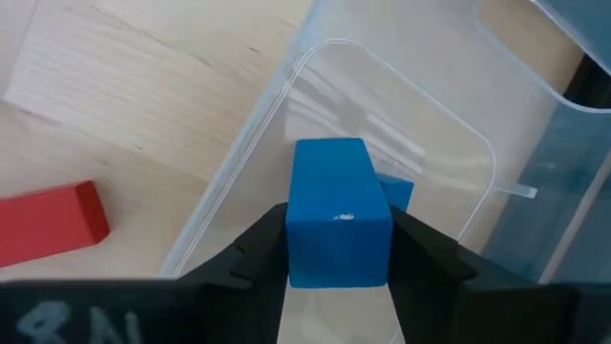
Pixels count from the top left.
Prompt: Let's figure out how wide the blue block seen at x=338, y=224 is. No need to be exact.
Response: 3 centimetres

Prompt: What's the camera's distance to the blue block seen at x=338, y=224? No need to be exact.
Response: 9 centimetres

